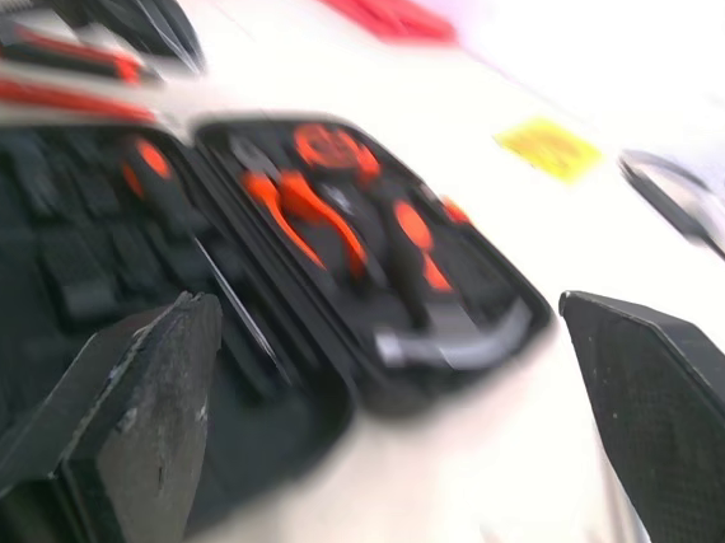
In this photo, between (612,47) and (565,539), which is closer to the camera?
(565,539)

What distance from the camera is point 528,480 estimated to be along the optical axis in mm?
239

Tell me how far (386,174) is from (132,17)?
0.188 m

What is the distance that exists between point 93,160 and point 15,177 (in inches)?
1.57

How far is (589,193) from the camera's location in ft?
1.759

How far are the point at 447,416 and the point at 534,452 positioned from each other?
0.049 meters

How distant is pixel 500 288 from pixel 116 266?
21.7cm

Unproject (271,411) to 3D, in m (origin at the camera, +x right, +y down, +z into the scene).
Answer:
(-0.039, 0.060, 0.213)

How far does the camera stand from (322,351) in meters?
0.224

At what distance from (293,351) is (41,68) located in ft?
1.087

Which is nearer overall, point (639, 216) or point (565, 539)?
point (565, 539)

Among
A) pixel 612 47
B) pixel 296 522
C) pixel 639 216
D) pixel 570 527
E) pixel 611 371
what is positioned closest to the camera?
pixel 611 371

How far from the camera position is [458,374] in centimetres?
25.0

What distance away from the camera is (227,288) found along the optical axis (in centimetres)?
24.5

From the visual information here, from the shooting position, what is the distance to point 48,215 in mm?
251

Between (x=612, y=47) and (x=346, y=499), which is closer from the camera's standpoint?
(x=346, y=499)

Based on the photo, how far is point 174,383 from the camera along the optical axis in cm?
7.4

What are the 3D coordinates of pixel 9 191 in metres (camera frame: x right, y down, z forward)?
(-0.186, -0.042, 0.260)

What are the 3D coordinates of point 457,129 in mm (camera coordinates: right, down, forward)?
(104, -158, 554)

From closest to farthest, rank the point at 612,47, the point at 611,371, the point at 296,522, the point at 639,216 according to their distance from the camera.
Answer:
the point at 611,371 → the point at 296,522 → the point at 639,216 → the point at 612,47

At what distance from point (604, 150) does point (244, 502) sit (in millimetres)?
651

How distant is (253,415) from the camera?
0.692 feet

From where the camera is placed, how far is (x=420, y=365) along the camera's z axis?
248mm
